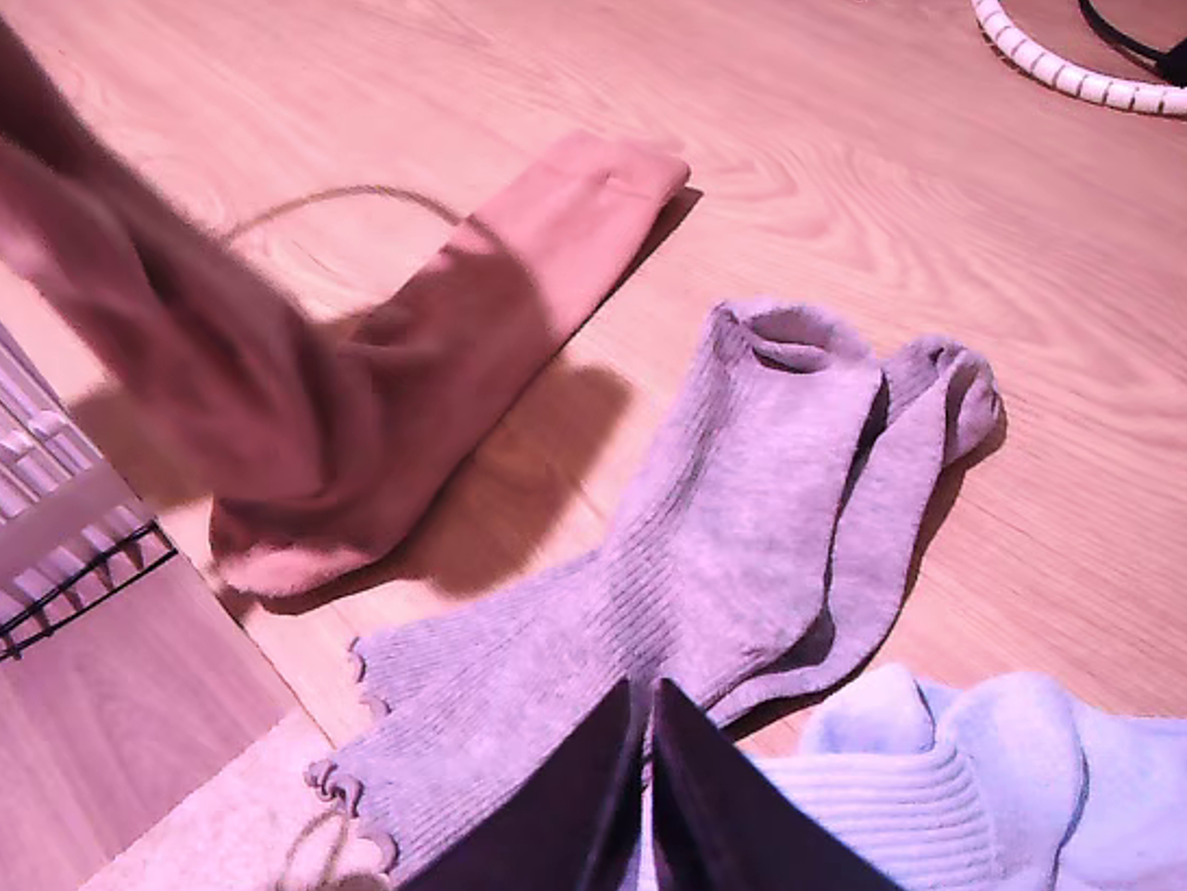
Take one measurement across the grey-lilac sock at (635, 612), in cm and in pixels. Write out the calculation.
Physical size ≈ 21.9 cm
Edge pixels: (404, 876), (866, 350)
Size in the image = sqrt((866 - 404)^2 + (876 - 350)^2) = 700 px
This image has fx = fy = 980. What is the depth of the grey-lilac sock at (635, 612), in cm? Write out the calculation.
Distance from the camera = focal length * physical size / size in the image = 980 * 21.9 / 700 = 30.7 cm
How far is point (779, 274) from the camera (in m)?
0.404
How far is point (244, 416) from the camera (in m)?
0.285
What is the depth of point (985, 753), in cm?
24.6
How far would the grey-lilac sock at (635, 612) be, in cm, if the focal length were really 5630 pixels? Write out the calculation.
Distance from the camera = focal length * physical size / size in the image = 5630 * 21.9 / 700 = 176.1 cm
